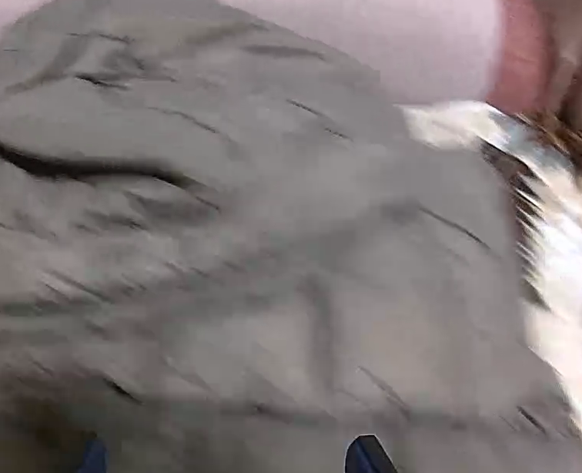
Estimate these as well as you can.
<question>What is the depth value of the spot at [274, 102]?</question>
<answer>23.7 centimeters</answer>
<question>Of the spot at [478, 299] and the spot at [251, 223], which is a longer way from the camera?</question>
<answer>The spot at [478, 299]</answer>
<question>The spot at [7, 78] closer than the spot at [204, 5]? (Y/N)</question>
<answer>Y</answer>
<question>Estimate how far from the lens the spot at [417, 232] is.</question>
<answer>22.1 centimeters</answer>
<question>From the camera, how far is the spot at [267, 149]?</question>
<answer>21.1 centimeters</answer>
